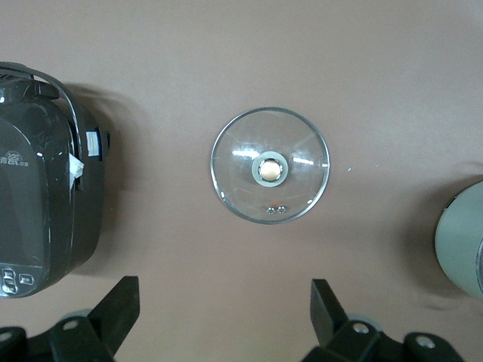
Input: What's the horizontal offset of the lid at [270, 164] from the tool tip in this view? A rough figure will do. Don't use digits.
Output: right six centimetres
Input: in gripper frame, up/down to the lid at [270, 164]? A rough figure will do. Don't use digits.
Output: up seven centimetres
Input: what is distance of the lid at [270, 164] to the camera
A rough figure will do. Don't use digits.
Output: fifty-six centimetres
